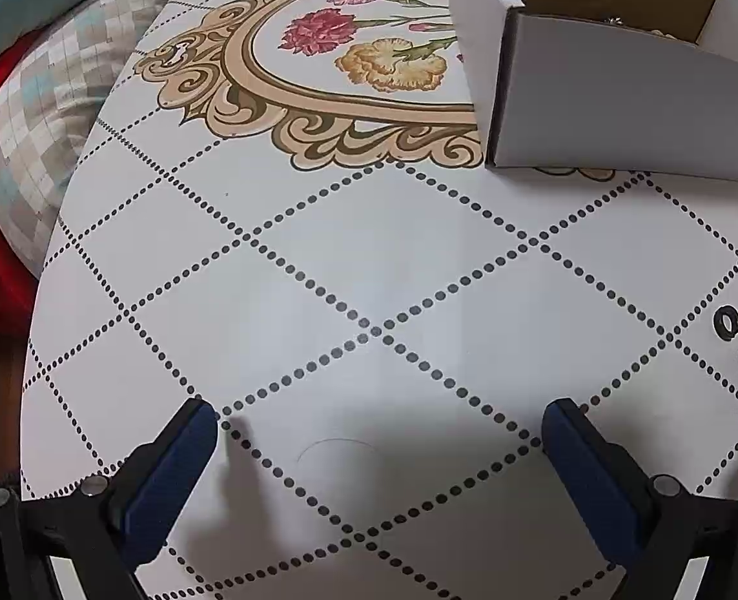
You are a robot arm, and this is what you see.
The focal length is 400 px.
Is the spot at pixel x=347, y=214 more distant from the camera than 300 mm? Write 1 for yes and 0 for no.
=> 0
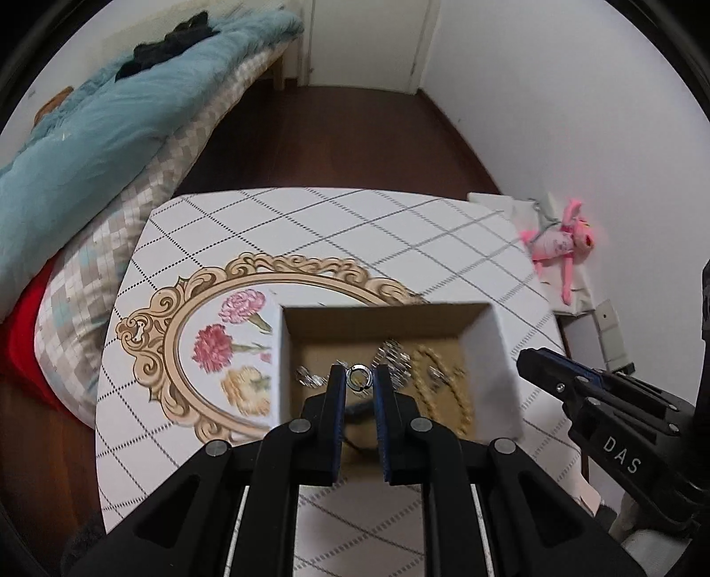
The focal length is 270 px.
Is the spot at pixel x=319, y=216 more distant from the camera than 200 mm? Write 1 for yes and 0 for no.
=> 1
